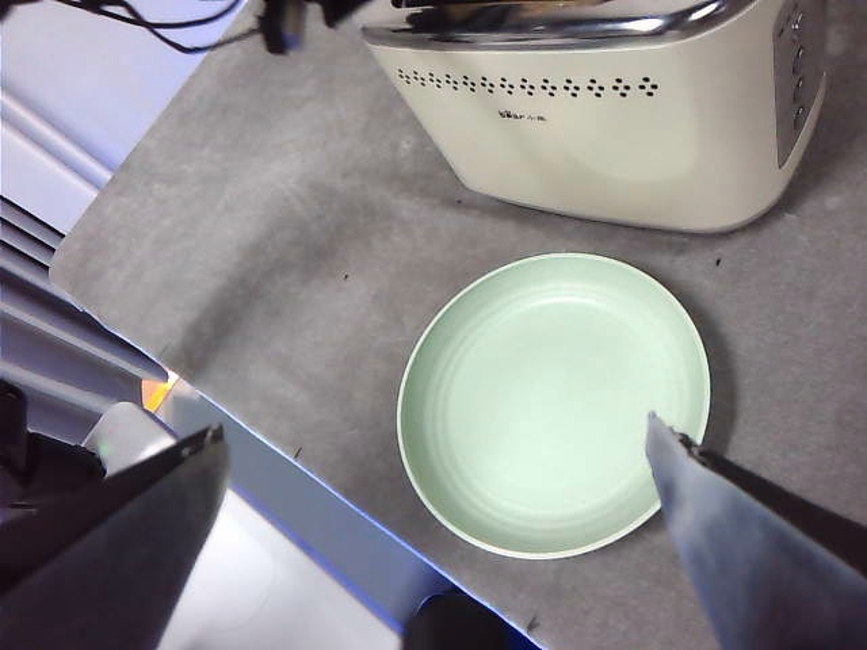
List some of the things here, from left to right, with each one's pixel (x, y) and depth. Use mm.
- light green plate: [524, 404], 409 mm
- cream toaster: [694, 115], 305 mm

